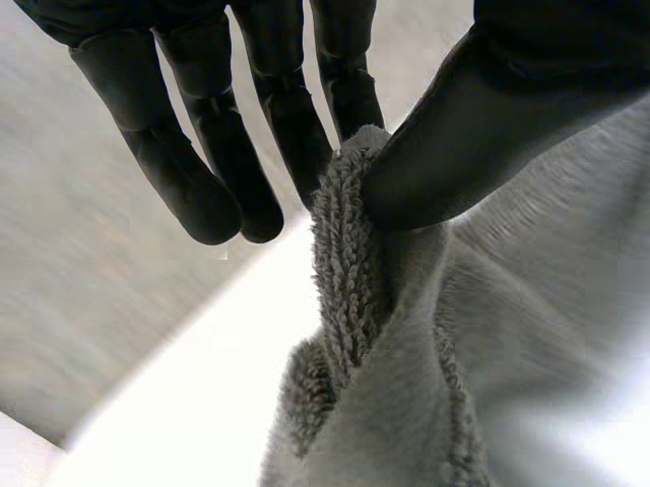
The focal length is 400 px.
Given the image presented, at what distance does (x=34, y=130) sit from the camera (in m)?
0.572

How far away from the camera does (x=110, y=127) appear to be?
609mm

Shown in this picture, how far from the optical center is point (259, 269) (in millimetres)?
682

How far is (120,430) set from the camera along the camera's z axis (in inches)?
20.84

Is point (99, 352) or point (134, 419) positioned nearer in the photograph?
point (134, 419)

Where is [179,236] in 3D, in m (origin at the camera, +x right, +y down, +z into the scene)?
(-0.248, -0.017, 0.672)

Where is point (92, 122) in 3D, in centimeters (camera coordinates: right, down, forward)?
(-35.3, -18.9, 60.0)

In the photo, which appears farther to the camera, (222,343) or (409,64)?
(409,64)

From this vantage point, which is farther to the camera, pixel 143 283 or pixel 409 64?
pixel 409 64

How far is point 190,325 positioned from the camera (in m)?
0.680

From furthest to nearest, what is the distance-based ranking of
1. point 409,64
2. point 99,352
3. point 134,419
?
point 409,64, point 99,352, point 134,419

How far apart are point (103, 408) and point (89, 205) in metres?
0.329

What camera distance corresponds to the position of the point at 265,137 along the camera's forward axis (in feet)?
2.319

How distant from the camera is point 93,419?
2.078 ft

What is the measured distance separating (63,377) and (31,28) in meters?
0.523

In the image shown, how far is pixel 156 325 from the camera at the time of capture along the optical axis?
67.9 cm

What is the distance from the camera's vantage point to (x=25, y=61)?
1.831ft

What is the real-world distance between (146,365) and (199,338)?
0.138 m

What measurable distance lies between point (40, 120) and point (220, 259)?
0.335 meters

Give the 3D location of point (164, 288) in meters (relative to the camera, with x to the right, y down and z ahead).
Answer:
(-0.275, 0.071, 0.674)

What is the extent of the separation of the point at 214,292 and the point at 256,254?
100 millimetres

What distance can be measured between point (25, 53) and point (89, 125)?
0.118 m

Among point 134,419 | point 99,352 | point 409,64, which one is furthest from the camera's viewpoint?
point 409,64
